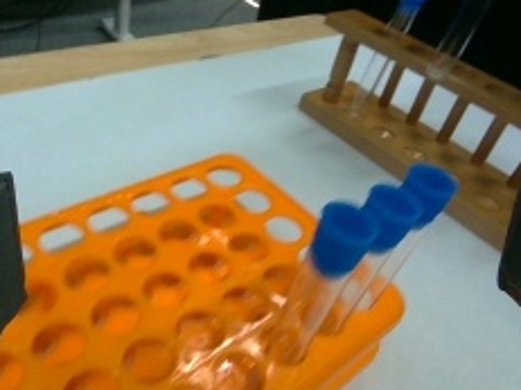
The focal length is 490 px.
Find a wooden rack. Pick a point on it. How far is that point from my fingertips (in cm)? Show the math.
Where the fingertips would meet: at (255, 206), depth ~ 11.4 cm
Wooden rack: at (389, 134), depth ~ 39.0 cm
Forward = object depth - fingertip depth = 39.0 - 11.4 = 27.6 cm
Right of the fingertips ~ 13.0 cm
Down from the fingertips ~ -4.0 cm
Total distance = sqrt(forward**2 + right**2 + down**2) = sqrt(27.6**2 + 13.0**2 + (-4.0)**2) = 30.8 cm
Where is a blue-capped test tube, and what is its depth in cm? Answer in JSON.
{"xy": [348, 226], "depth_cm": 13.8}
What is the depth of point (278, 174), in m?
0.346
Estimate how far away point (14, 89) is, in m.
0.419
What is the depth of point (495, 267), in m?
0.305
